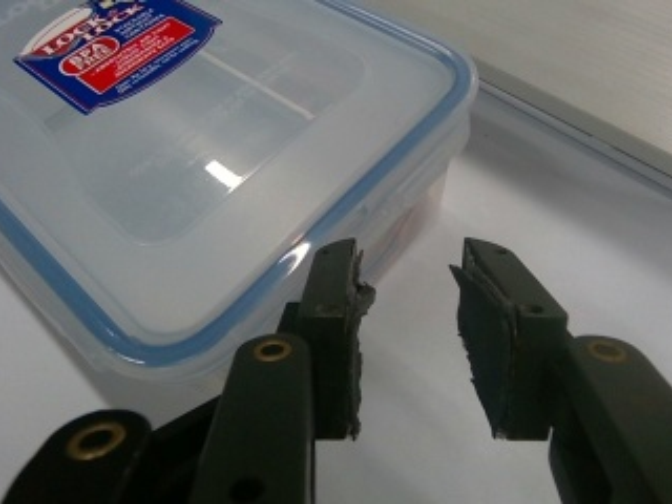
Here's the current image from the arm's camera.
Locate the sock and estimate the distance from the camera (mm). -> I can't find the sock in this picture.
The surface at (80, 208) or the surface at (498, 177): which one is farther away from the camera? Reply in plain English. -> Of the surface at (80, 208) and the surface at (498, 177), the more remote from the camera is the surface at (498, 177).
Distance of the surface at (660, 164) from the lens? Reply in plain English. -> The surface at (660, 164) lies at roughly 171mm from the camera.
